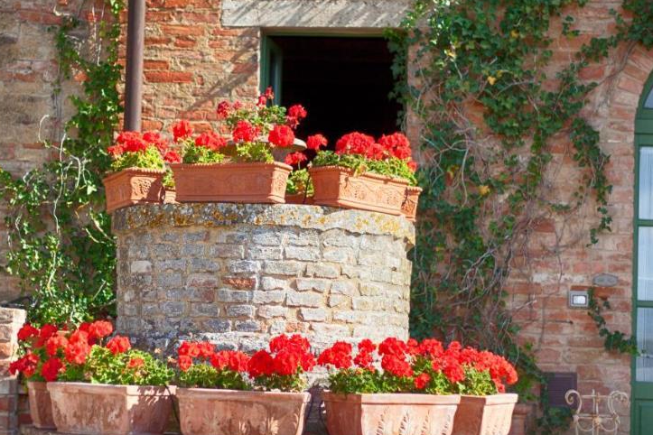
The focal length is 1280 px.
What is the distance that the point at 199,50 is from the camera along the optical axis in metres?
8.58

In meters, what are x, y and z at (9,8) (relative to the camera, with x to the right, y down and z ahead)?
(-2.17, -1.43, 8.68)

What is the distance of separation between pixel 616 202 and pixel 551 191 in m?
0.43

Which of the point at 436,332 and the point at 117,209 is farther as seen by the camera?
the point at 436,332

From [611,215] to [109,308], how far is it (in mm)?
3351

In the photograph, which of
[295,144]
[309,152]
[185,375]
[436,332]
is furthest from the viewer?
[309,152]

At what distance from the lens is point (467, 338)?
8.41 meters

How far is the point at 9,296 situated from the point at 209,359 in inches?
115

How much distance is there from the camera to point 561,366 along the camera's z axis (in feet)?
27.5

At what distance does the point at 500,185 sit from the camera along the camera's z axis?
27.8 feet

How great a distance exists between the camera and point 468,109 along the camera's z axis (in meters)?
8.58

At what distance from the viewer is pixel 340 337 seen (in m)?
6.71

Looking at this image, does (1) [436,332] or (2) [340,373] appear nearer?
(2) [340,373]

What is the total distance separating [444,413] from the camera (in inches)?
245

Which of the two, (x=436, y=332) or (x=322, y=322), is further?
(x=436, y=332)

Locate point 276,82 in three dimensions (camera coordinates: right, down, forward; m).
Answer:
(-0.34, -0.94, 8.86)

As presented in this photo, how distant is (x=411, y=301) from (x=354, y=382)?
2.43 metres

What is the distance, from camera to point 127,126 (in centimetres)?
843

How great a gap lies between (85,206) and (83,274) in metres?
0.47

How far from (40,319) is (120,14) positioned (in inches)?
83.6

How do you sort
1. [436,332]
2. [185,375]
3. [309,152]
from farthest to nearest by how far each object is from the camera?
[309,152]
[436,332]
[185,375]

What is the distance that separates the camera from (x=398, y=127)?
29.2 ft

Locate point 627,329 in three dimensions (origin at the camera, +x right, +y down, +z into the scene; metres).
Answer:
(1.94, 0.73, 8.39)
